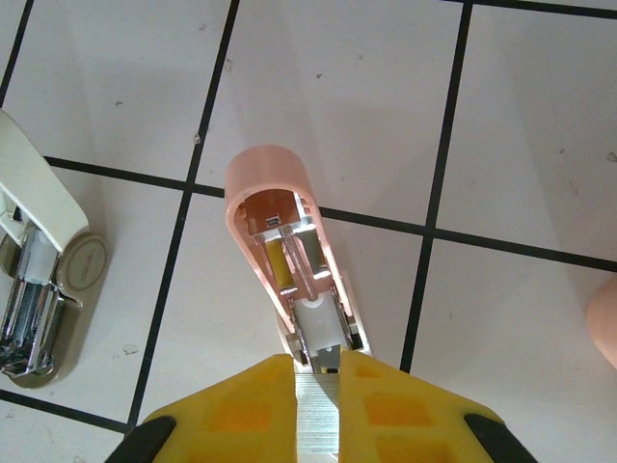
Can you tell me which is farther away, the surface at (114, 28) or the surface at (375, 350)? the surface at (114, 28)
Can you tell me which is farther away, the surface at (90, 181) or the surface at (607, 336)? the surface at (90, 181)
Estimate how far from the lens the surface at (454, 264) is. about 14.5 cm
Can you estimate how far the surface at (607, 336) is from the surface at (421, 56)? about 12.5 cm
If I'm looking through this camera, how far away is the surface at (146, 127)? about 16.6 cm
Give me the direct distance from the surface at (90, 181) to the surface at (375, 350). about 14.0 cm
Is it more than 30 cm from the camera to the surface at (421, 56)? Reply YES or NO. NO
